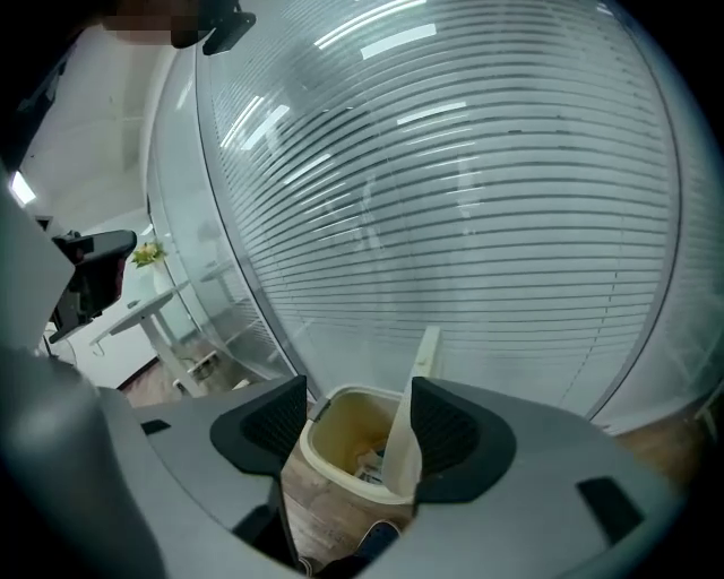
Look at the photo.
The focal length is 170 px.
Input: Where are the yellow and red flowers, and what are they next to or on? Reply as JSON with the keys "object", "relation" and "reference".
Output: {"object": "flowers", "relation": "in", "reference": "white vase"}
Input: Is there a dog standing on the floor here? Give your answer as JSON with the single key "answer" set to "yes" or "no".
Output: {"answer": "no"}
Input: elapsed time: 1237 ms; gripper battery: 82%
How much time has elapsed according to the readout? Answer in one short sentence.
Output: The elapsed time is 1237 ms.
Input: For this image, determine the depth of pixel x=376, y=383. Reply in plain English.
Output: The range from the camera to pixel x=376, y=383 is 498 millimeters.
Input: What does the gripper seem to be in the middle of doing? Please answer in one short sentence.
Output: It seems to be handling the pale, flat piece at the open bin, perhaps its lid.
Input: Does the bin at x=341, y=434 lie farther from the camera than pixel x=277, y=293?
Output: nope
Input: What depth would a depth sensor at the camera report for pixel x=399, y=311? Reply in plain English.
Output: Pixel x=399, y=311 sits 340 millimeters from the camera.
